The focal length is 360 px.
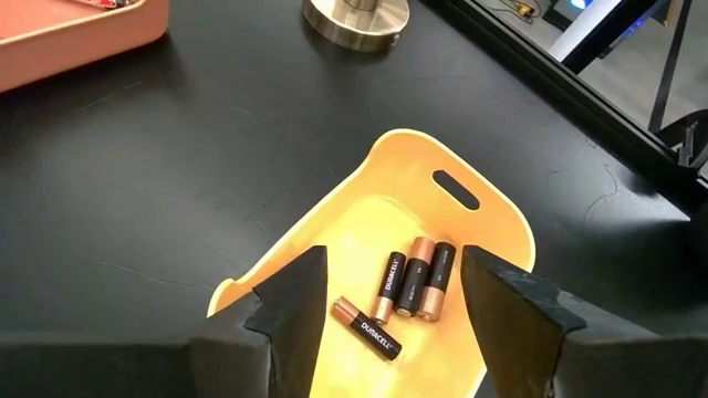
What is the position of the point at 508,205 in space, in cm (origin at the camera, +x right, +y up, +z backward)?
(8.4, -0.3, -19.8)

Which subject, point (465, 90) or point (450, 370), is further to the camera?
point (465, 90)

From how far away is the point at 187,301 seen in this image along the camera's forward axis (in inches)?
7.24

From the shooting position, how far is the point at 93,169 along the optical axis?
201 millimetres

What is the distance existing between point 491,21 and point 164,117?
12.75 inches

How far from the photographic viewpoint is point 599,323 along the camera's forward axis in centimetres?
6.1

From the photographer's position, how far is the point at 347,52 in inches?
12.25

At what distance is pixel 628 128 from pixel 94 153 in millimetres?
452

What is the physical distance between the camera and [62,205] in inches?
7.38

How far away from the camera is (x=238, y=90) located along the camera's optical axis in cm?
25.7

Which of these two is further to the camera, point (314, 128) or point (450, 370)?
point (314, 128)

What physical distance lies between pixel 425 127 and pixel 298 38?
0.430ft

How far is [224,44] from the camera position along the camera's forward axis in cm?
27.4

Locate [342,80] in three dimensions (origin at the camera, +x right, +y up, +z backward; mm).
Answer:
(-12, 98, -293)

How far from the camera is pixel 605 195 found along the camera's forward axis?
0.33 m

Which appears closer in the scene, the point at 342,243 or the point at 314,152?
the point at 342,243

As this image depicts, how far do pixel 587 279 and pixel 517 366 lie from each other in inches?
9.61
